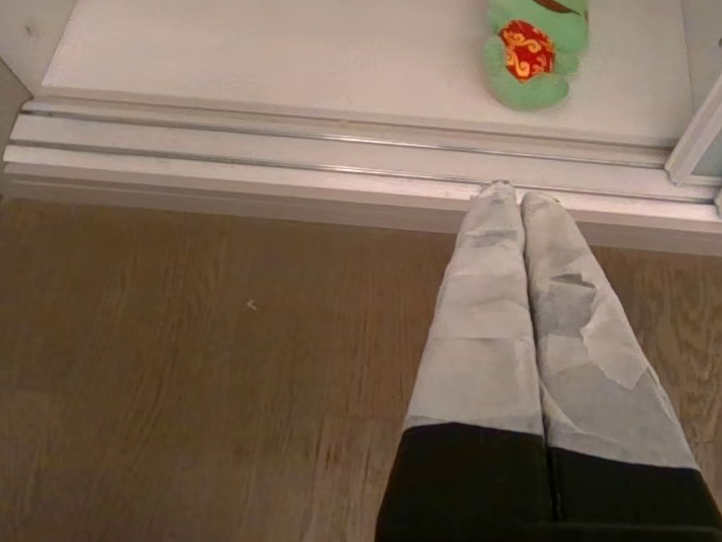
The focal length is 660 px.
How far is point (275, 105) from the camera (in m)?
0.744
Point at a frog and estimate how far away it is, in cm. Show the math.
Position in the image: (536, 43)
Opposite edges: (489, 28), (588, 38)
Span in the image = sqrt((588 - 489)^2 + (38 - 28)^2) = 100 px
Actual span ≈ 11.3 cm
Distance = focal length * actual span / span in the image = 660 * 11.3 / 100 = 74.6 cm
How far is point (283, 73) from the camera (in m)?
0.761
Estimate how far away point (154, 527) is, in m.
0.628
